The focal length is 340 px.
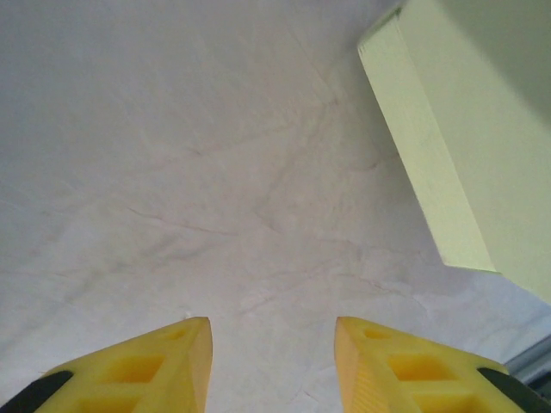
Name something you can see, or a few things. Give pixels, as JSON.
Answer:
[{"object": "box", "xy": [465, 129]}]

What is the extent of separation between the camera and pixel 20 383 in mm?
155

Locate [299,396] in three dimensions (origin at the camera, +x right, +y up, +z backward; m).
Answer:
(0.020, -0.133, -0.237)

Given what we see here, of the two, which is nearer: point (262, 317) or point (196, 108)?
point (196, 108)

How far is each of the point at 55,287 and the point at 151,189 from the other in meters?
0.063

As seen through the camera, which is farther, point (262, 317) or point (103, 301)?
point (262, 317)

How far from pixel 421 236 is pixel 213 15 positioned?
0.220m

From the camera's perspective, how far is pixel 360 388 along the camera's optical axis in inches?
2.78

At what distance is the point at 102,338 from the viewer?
0.556 ft

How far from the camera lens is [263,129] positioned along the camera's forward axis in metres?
0.195

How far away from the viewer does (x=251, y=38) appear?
0.184 meters

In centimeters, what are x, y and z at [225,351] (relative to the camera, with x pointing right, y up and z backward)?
(-2.7, -8.7, -20.4)

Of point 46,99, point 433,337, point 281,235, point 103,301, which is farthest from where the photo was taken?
point 433,337

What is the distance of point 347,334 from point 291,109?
151 millimetres

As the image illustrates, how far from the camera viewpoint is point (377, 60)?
186 millimetres

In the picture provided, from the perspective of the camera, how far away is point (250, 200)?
0.198m

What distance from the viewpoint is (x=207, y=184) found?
0.605ft

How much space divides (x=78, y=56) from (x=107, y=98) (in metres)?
0.020
